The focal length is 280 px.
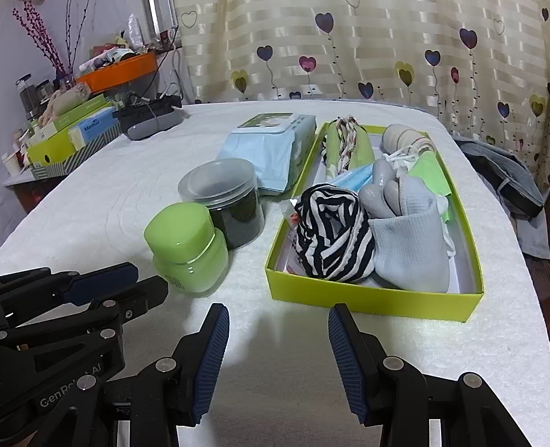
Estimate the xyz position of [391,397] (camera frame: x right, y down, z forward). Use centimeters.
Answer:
(3.4, 5.0, 6.3)

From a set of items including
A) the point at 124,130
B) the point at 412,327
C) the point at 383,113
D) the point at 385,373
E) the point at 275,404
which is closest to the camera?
the point at 385,373

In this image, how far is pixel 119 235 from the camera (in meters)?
0.289

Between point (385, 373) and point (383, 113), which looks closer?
point (385, 373)

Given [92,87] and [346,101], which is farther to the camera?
[92,87]

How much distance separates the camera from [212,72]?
69.2 cm

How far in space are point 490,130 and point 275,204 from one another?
2.690ft

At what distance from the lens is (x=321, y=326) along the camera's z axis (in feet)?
0.586

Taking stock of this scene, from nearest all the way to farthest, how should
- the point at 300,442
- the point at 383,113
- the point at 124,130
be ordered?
the point at 300,442 < the point at 383,113 < the point at 124,130

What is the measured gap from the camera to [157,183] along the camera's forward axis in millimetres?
374

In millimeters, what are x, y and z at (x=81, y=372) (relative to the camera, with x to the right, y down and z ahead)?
(-71, 53, 72)

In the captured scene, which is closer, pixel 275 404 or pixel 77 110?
pixel 275 404

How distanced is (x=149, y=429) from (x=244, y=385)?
0.117 meters

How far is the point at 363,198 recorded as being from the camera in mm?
170

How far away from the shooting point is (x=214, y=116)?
574 mm

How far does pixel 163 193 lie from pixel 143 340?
21.6 cm

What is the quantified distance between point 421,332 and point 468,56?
2.763 feet

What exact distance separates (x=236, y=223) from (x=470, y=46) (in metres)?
0.854

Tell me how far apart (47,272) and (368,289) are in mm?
208

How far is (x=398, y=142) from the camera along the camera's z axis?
0.303 metres

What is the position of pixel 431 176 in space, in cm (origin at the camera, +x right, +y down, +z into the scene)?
(15.1, -4.7, 23.5)

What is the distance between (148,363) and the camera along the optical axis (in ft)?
0.548

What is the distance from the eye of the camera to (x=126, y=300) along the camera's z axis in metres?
0.130
